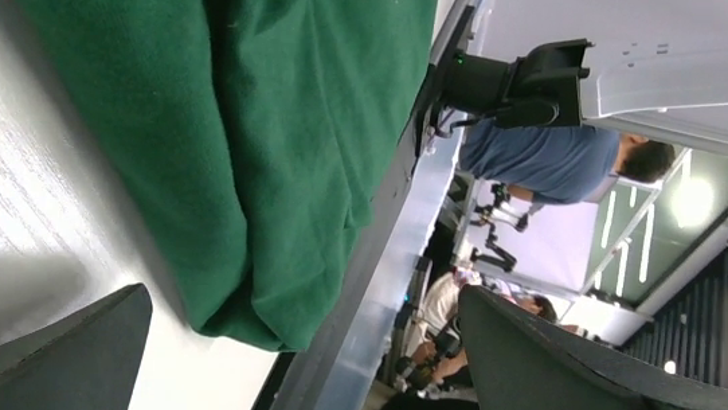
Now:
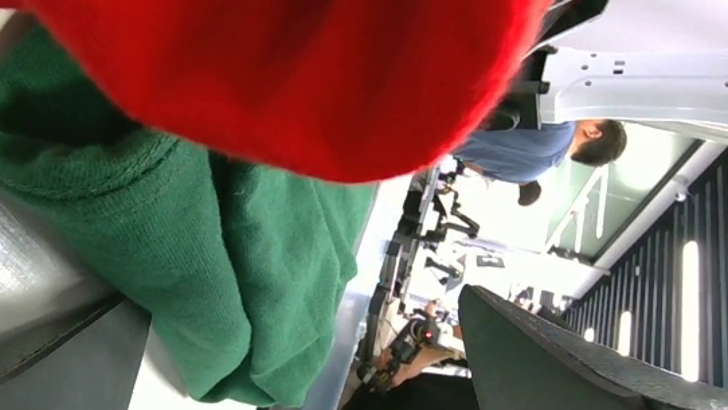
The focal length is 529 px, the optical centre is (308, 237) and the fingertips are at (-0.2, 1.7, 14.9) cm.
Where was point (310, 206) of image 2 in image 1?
[320, 116]
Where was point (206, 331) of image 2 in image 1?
[193, 201]
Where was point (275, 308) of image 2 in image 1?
[274, 201]
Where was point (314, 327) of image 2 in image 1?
[320, 252]
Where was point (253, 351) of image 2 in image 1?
[252, 264]
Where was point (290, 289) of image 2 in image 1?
[290, 184]
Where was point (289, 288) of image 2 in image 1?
[289, 181]
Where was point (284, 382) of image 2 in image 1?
[286, 315]
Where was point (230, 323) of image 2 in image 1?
[219, 196]
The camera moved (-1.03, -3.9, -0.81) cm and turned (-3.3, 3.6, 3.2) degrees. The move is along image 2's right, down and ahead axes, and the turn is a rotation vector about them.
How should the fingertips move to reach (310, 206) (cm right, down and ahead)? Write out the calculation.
In image 1: (320, 116)
Lens distortion: small
Corrected for the turn = (320, 116) rotated by (3.3, -3.6, -3.2) degrees = (279, 84)
Disparity in y = 84 - 206 = -122 px
Pixels from centre = 84 - 237 = -153 px
Depth = (focal length * move down - pixels from centre * move ahead) / disparity = (529 * (-3.9) - (-153) * (-0.81)) / (-122) = (-2063.1 - 123.93) / (-122) = -2187.03 / (-122) = 17.9 cm
Right of the camera = (x - centre x) * depth / focal length = (310 - 308) * 17.9 / 529 = 0.1 cm
Down from the camera = (y - centre y) * depth / focal length = (206 - 237) * 17.9 / 529 = -1.0 cm
Offset = (right, down, depth) - fingertips = (0.1, -1.0, 17.9) - (-0.2, 1.7, 14.9) = (0.3, -2.7, 3.0) cm
Between the fingers? no
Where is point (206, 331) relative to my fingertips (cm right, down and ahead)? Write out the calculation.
In image 1: (193, 201)
Lens distortion: small
Corrected for the turn = (193, 201) rotated by (3.3, -3.6, -3.2) degrees = (154, 177)
Disparity in y = 177 - 331 = -154 px
Pixels from centre = 177 - 237 = -60 px
Depth = (focal length * move down - pixels from centre * move ahead) / disparity = (529 * (-3.9) - (-60) * (-0.81)) / (-154) = (-2063.1 - 48.6) / (-154) = -2111.7 / (-154) = 13.7 cm
Right of the camera = (x - centre x) * depth / focal length = (206 - 308) * 13.7 / 529 = -2.6 cm
Down from the camera = (y - centre y) * depth / focal length = (331 - 237) * 13.7 / 529 = 2.4 cm
Offset = (right, down, depth) - fingertips = (-2.6, 2.4, 13.7) - (-0.2, 1.7, 14.9) = (-2.4, 0.7, -1.2) cm
Between the fingers? maybe
